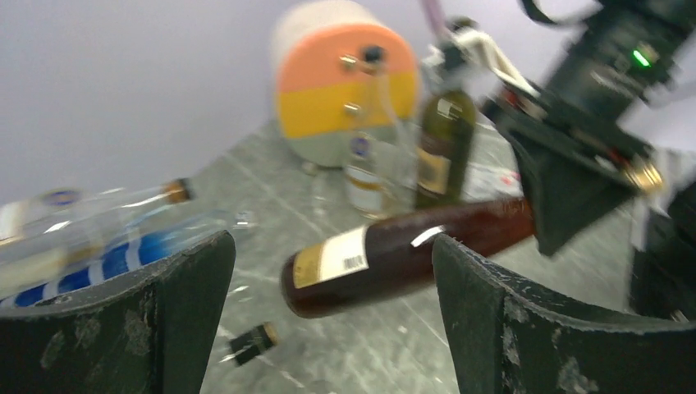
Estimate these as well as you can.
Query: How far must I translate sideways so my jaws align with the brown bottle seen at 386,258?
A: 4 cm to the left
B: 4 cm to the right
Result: B
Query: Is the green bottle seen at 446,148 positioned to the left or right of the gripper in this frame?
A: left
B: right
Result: B
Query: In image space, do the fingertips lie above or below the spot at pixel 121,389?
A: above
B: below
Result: A
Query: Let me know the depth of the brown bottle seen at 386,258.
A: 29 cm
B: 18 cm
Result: A
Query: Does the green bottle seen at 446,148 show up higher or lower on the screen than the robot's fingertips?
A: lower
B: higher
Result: B
